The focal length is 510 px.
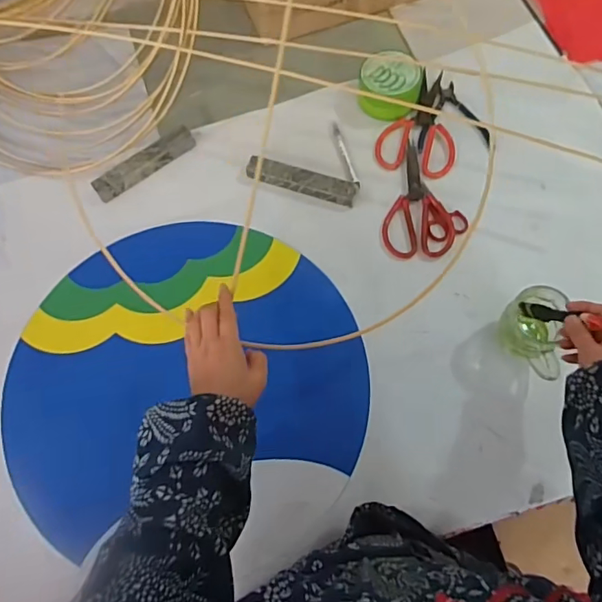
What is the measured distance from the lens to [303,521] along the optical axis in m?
0.64

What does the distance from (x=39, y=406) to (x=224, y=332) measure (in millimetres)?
344

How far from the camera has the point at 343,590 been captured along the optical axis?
0.40 m

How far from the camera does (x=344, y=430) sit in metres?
0.68

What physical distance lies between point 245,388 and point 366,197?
1.329 feet

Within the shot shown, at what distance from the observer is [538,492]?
64.2 cm

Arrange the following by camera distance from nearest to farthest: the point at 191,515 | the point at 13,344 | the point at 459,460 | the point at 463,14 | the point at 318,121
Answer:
1. the point at 191,515
2. the point at 459,460
3. the point at 13,344
4. the point at 318,121
5. the point at 463,14

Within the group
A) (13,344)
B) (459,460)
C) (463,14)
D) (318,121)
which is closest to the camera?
(459,460)

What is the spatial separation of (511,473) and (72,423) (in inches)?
23.57

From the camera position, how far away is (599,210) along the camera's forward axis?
2.603 feet

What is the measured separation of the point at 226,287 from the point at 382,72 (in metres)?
0.48

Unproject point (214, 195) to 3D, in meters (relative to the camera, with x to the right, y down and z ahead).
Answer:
(-0.146, -0.179, 0.866)

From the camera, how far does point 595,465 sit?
0.48 m

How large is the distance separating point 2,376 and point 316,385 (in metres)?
0.45

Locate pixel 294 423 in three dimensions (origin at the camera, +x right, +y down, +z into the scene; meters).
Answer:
(-0.008, 0.163, 0.684)

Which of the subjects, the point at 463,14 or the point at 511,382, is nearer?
the point at 511,382

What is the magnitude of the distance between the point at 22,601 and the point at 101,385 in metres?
0.28

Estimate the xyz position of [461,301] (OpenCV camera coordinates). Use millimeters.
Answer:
(231, 1, 738)

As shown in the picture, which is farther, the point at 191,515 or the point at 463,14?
the point at 463,14

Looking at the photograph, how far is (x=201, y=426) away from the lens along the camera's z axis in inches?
19.39

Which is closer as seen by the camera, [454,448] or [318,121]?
[454,448]

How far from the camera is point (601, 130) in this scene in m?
0.83

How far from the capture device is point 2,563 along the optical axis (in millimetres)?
646
